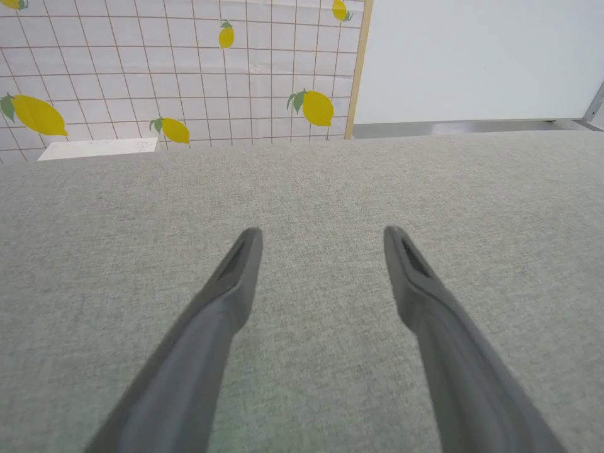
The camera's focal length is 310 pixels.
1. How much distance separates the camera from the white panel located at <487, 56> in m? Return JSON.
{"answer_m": 0.908}
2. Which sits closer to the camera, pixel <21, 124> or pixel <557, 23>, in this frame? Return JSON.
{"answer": "pixel <21, 124>"}
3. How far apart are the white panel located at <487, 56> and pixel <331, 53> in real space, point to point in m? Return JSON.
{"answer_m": 0.592}
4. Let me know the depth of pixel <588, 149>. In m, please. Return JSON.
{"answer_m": 0.312}
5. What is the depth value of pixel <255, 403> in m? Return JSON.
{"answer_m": 0.105}
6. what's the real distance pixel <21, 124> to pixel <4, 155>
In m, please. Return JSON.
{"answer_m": 0.088}
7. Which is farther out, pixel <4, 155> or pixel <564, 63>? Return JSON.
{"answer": "pixel <564, 63>"}
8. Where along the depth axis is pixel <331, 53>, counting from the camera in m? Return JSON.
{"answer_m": 0.642}
